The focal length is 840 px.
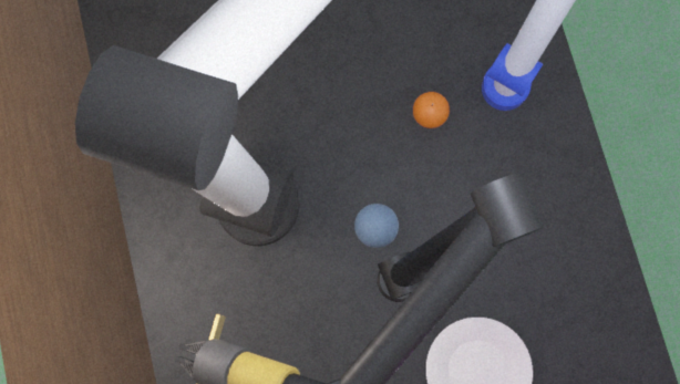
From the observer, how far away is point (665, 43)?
7.698 feet

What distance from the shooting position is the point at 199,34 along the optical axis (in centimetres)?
79.7

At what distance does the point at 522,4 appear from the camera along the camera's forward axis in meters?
1.493

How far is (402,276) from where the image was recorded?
1208 millimetres

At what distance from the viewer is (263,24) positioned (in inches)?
32.36

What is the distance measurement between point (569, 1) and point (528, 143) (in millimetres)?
359

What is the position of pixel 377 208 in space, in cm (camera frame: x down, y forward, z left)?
(2.7, 137.7, -6.1)

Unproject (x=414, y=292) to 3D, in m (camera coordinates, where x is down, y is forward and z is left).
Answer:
(0.106, 0.880, -0.078)

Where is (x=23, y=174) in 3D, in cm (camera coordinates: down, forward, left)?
(-2.2, 103.5, 39.6)

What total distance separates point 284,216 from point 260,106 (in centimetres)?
21.0

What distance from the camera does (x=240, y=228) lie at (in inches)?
55.46

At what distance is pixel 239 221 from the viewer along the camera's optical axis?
50.54 inches

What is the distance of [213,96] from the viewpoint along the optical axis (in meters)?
0.739

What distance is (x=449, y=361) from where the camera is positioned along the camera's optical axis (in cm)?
139.0
